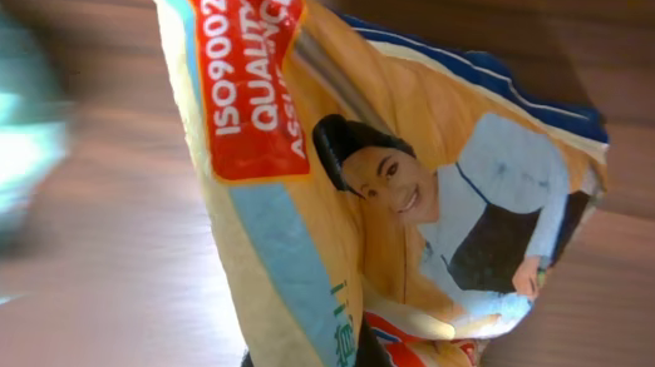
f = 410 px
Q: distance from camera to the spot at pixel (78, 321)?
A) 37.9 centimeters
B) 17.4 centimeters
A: B)
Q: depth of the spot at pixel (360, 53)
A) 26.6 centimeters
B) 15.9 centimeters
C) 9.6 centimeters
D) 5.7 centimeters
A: C)
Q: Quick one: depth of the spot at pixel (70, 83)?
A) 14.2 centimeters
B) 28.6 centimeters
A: A)
